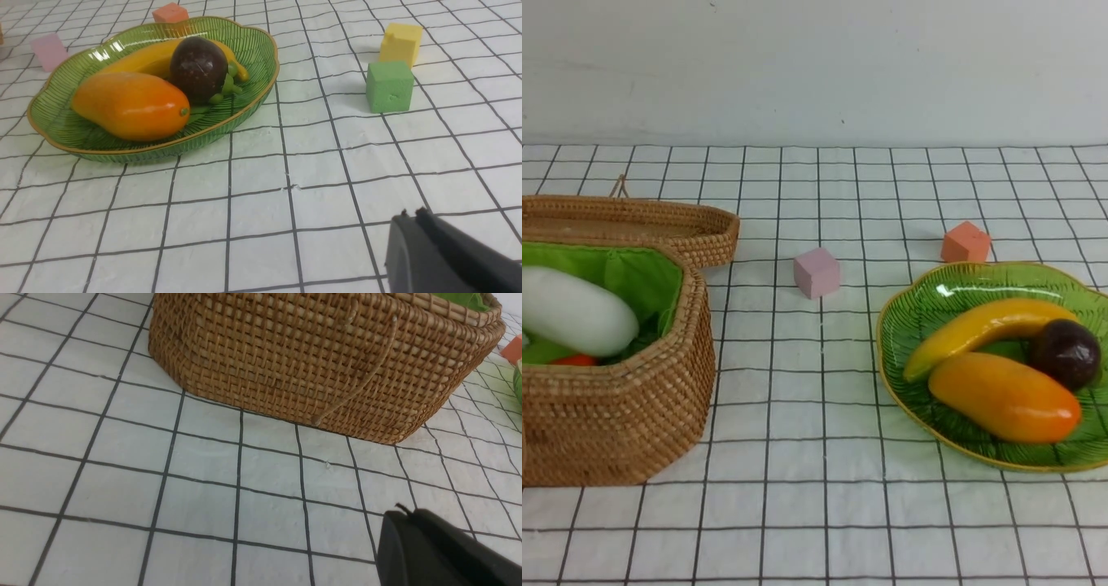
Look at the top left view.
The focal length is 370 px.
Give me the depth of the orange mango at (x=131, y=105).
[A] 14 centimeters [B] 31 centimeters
B
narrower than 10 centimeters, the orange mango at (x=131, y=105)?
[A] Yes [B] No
A
